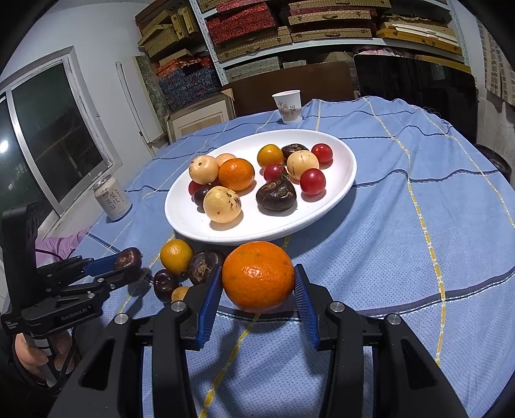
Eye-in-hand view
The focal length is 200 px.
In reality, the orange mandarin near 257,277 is 1.7 inches wide.
